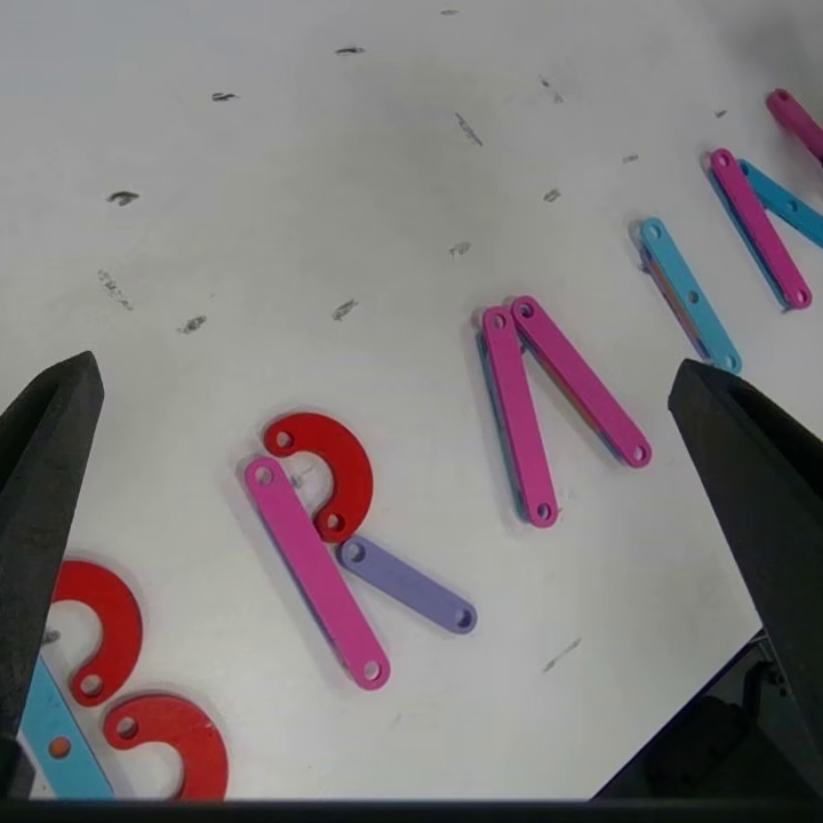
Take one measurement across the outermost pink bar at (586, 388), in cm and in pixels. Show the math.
Physical size: about 13.1 cm
Edges: (513, 299), (647, 463)
Apparent size = sqrt((647 - 513)^2 + (463 - 299)^2) = 212 px
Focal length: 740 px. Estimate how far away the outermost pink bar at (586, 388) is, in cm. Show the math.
Depth = focal length * physical size / apparent size = 740 * 13.1 / 212 = 45.7 cm
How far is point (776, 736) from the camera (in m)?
0.537
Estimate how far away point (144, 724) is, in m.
0.335
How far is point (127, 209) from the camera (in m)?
0.387
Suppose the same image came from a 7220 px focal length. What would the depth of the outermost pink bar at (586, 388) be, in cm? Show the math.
Depth = focal length * physical size / apparent size = 7220 * 13.1 / 212 = 446.1 cm
